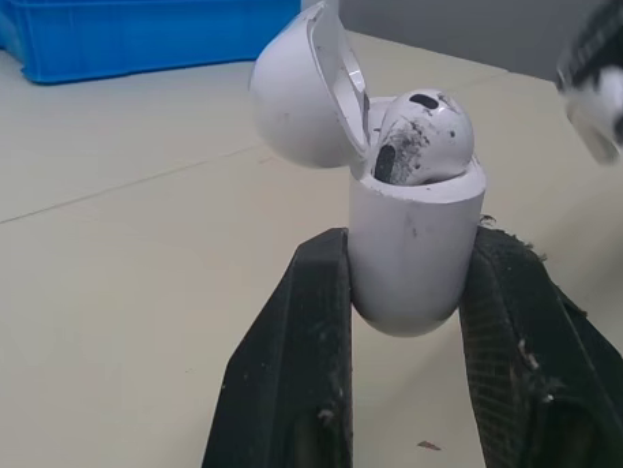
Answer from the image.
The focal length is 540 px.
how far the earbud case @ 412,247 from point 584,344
2.5 centimetres
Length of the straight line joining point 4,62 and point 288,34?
57.0 centimetres
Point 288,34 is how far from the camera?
7.6 centimetres
